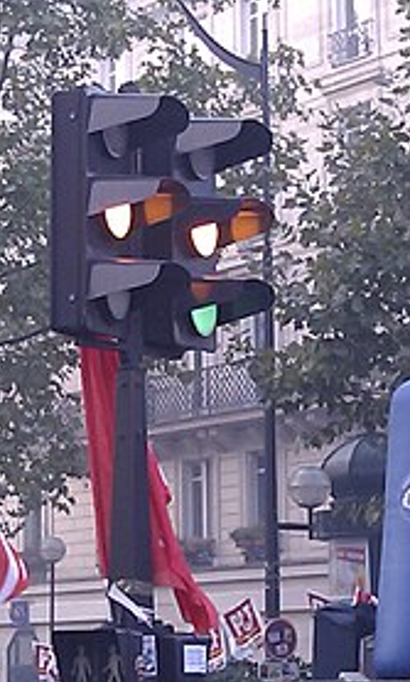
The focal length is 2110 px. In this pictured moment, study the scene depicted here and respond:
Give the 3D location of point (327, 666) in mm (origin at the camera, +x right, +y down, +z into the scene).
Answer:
(1129, 2992, 19472)

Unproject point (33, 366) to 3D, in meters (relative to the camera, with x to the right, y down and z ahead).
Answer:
(-2.34, 0.35, 28.76)

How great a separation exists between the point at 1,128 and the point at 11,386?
389cm

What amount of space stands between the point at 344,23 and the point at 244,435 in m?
8.27

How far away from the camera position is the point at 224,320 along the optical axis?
290 inches

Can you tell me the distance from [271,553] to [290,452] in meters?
16.8

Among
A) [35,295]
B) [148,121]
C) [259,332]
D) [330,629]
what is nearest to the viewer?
[148,121]

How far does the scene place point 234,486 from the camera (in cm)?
4172

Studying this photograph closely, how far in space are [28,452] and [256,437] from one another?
39.8ft

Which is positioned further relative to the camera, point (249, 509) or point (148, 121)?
point (249, 509)

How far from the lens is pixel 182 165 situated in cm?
732

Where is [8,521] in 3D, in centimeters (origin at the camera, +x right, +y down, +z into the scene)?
(-466, 428, 5006)

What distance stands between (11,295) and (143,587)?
20097 mm

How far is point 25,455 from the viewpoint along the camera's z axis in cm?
3043

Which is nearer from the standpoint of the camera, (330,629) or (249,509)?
(330,629)

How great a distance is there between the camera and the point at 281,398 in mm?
21441

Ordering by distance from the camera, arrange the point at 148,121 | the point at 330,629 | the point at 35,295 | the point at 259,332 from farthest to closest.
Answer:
the point at 259,332
the point at 35,295
the point at 330,629
the point at 148,121

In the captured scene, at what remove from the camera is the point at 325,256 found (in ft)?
68.0

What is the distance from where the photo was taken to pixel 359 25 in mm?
39726

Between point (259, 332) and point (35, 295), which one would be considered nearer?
point (35, 295)

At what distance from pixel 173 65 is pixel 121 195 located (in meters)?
20.3

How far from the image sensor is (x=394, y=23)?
127 ft

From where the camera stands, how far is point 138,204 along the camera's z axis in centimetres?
697
